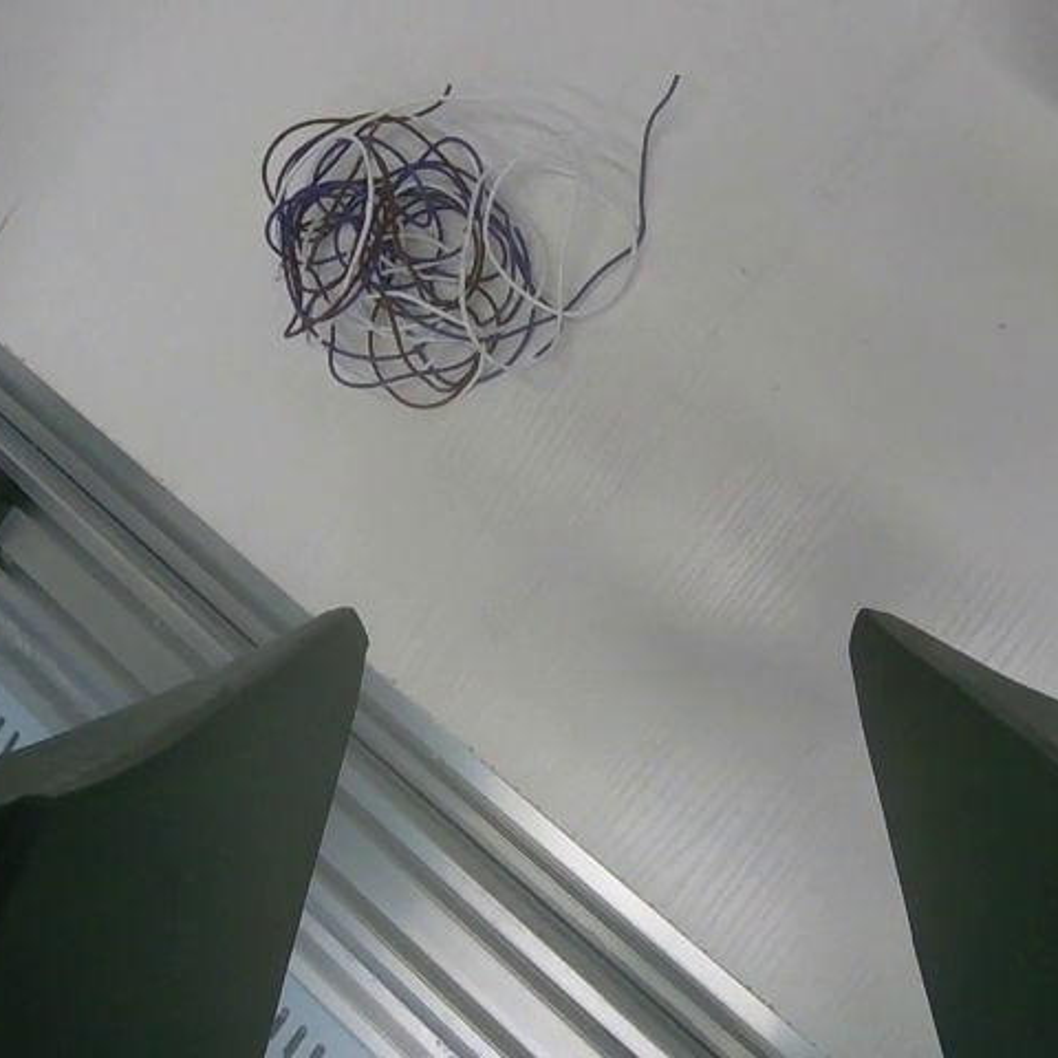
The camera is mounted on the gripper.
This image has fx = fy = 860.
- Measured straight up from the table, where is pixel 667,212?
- about 0.0 inches
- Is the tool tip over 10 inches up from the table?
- no
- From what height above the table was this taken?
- about 13.4 inches
